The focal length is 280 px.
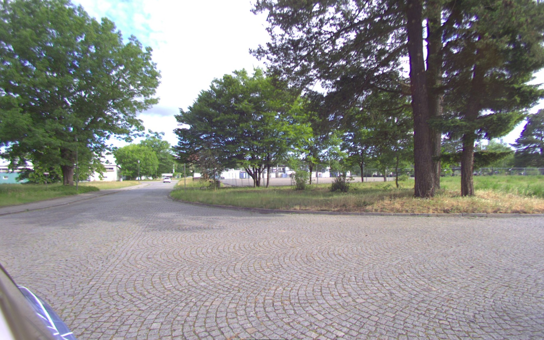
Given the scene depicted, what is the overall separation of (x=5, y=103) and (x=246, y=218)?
69.5ft

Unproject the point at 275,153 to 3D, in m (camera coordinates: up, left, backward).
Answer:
(1.51, -0.75, -28.21)

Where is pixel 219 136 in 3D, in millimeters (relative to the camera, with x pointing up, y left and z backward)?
(2851, 4362, -25516)

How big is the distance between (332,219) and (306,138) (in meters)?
14.4

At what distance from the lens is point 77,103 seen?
26826 mm

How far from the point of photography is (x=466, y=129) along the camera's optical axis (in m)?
11.0

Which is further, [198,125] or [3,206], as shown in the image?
[198,125]

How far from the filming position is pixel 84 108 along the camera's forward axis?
28.3 m

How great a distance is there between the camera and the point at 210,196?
19.5 metres

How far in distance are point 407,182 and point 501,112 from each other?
25.9m

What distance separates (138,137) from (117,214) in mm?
21439

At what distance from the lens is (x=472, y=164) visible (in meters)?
12.4

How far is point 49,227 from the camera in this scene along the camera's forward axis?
8.91 m

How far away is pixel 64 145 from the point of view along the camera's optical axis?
917 inches

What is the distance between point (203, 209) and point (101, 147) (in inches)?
923

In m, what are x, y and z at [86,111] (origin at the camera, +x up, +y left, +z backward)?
(5.26, 17.04, -26.56)

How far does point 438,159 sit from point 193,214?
11827 millimetres

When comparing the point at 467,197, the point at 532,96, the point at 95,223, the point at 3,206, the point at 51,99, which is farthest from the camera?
the point at 51,99

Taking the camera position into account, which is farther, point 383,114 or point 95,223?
point 383,114

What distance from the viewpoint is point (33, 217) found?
12096 mm

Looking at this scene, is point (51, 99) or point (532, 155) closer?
point (51, 99)

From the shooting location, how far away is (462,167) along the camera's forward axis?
12.8 meters

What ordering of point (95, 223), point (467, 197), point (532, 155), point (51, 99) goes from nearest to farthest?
point (95, 223), point (467, 197), point (51, 99), point (532, 155)
